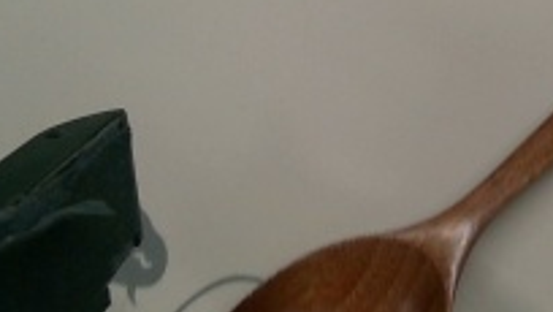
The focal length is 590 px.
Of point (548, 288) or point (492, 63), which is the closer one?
point (548, 288)

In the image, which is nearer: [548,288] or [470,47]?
[548,288]

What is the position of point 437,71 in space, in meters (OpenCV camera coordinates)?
(0.050, -0.026, 0.177)

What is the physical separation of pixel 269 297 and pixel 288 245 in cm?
2.1

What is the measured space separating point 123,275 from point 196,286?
20 millimetres

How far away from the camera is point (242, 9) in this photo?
0.680 ft

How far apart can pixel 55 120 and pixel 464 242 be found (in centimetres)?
13.0

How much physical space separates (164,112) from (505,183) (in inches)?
4.13

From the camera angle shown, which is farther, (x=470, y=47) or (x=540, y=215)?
(x=470, y=47)

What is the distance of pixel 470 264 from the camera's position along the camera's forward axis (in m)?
0.146

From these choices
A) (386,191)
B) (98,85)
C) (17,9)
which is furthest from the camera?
(17,9)

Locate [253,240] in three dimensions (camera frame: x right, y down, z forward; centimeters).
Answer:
(-0.5, 2.2, 16.2)

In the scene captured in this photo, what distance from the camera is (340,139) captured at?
17.2cm

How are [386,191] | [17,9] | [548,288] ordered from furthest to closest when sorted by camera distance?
1. [17,9]
2. [386,191]
3. [548,288]

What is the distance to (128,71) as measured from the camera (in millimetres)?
202

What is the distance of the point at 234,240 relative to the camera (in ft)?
0.536

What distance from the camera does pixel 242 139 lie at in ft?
0.587

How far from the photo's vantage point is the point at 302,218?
0.532 feet

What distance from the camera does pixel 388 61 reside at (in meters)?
0.183

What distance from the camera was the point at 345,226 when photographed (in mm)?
158

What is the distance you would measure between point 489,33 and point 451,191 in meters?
0.059

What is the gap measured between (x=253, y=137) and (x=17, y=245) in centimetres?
11.3

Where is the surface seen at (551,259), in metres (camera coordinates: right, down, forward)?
(0.069, 0.026, 0.142)
